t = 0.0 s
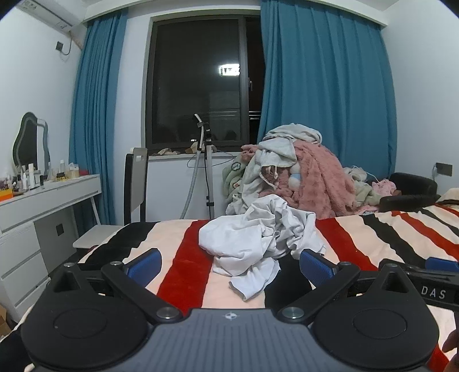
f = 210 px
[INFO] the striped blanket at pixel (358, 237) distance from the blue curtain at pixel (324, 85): 5.0 feet
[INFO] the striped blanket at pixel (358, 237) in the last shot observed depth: 1.9 feet
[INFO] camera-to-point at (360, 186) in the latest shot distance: 4.1 feet
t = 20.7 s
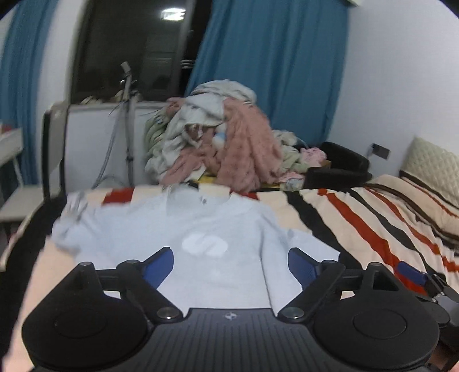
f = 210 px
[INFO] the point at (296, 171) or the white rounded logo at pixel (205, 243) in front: the white rounded logo at pixel (205, 243)
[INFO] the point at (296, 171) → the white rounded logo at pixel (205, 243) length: 3.6 feet
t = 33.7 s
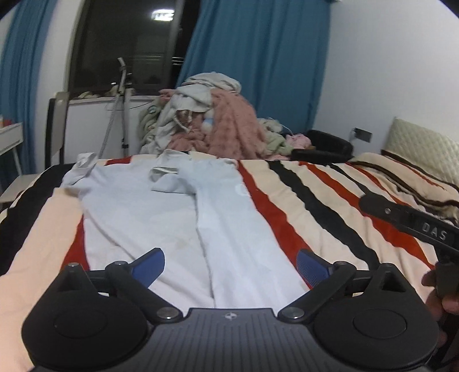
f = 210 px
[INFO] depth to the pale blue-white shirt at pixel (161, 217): 1.4 feet
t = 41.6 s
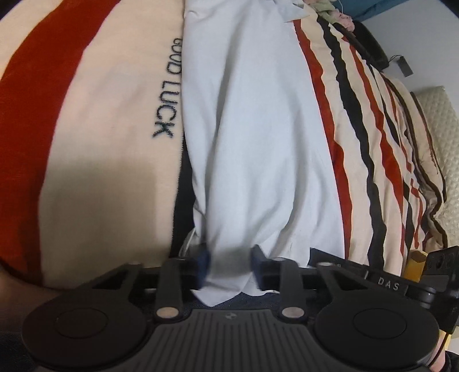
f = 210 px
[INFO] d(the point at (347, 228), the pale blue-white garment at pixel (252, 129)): 0.9 feet
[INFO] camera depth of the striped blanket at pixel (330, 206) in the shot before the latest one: 2.2 feet
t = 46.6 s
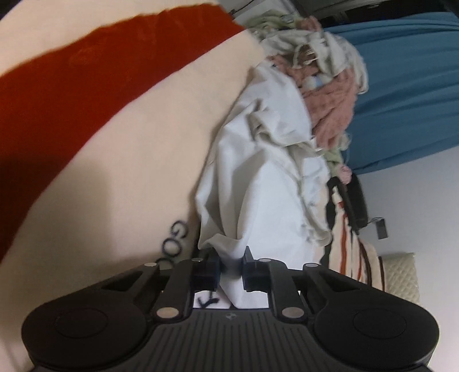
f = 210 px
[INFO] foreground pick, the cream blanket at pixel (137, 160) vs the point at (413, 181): the cream blanket at pixel (137, 160)
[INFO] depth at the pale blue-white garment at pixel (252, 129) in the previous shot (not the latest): 0.5 feet
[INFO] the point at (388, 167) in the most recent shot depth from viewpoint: 5.7 feet
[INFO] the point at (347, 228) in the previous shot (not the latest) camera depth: 1.1 feet
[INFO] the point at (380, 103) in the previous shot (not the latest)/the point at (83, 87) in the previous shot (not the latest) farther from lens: the point at (380, 103) in the previous shot (not the latest)
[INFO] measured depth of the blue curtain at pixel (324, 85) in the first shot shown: 5.0 feet
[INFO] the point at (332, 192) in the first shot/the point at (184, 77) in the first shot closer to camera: the point at (332, 192) in the first shot
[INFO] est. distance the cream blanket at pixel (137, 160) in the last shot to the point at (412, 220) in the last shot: 6.5 feet
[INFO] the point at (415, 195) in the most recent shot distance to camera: 4.6 feet
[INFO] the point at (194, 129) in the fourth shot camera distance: 0.5 feet
